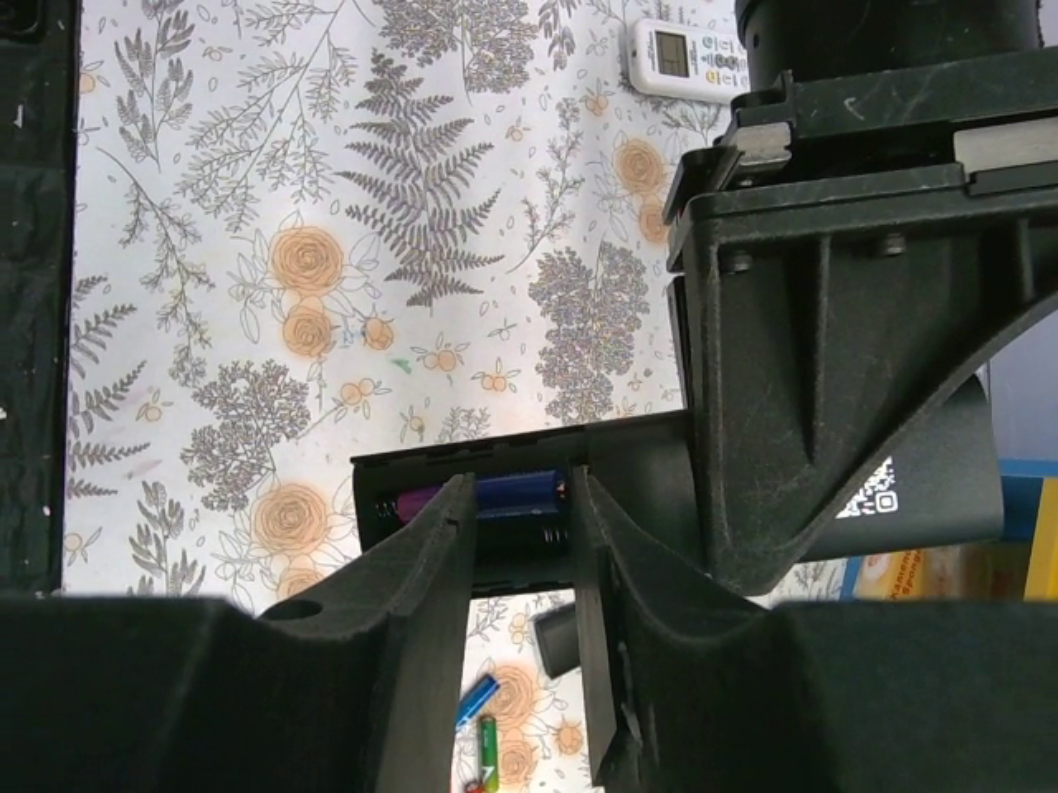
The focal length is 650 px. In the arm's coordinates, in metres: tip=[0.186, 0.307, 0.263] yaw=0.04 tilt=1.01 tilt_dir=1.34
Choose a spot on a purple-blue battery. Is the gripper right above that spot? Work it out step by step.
Purple-blue battery: pixel (519, 494)
Where the gripper would land: (518, 486)
Offset right in the picture ≈ 0.001 m
Offset up in the picture ≈ -0.002 m
Picture right, in the arm's axes = (cos(yaw), sin(yaw)) = (cos(0.04), sin(0.04)) = (0.999, 0.040)
Picture up, in the arm's axes = (-sin(yaw), cos(yaw)) = (-0.040, 0.999)
Move = offset right × picture right + offset up × picture up = 0.001 × (0.999, 0.040) + (-0.002) × (-0.040, 0.999) = (0.001, -0.002) m
Goal = tip + move = (0.186, 0.307) + (0.001, -0.002) = (0.187, 0.305) m
Length of the move = √(0.001² + (-0.002)²) = 0.002 m
Lined up (within 0.02 m)? 0.002 < 0.02, so yes
